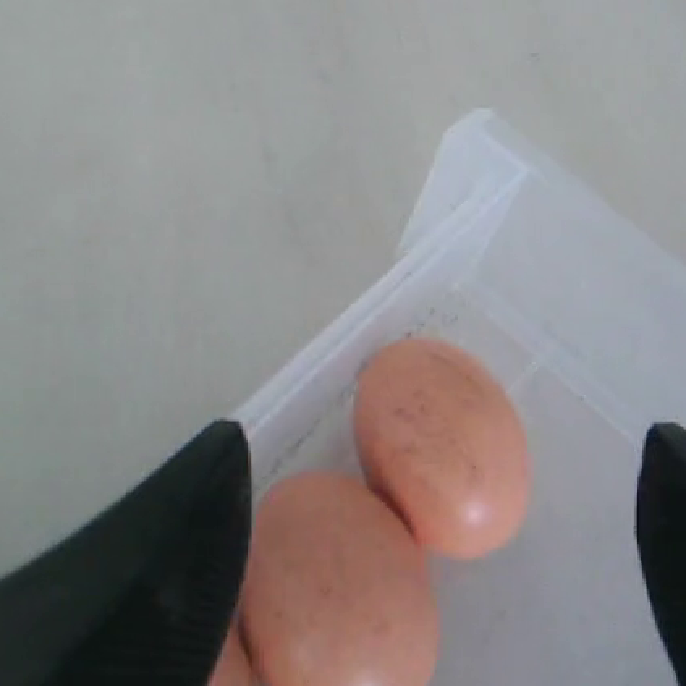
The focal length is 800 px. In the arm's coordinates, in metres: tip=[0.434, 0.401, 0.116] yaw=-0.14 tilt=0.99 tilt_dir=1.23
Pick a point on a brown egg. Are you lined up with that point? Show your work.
Brown egg: at (439, 431)
Going straight down, the gripper lands at: (364, 575)
Gap right in the picture ≈ 0.016 m
Gap up in the picture ≈ 0.035 m
Picture right, in the arm's axes = (cos(yaw), sin(yaw)) = (cos(-0.14), sin(-0.14)) = (0.990, -0.140)
Picture up, in the arm's axes = (-sin(yaw), cos(yaw)) = (0.140, 0.990)
Move = gap right * picture right + gap up * picture up = 0.016 * (0.990, -0.140) + 0.035 * (0.140, 0.990) = (0.021, 0.032) m
Target = tip + move = (0.434, 0.401) + (0.021, 0.032) = (0.455, 0.433) m
Length of the move = sqrt(0.021^2 + 0.032^2) = 0.038 m
Lined up (within 0.02 m)? 0.038 >= 0.02, so no
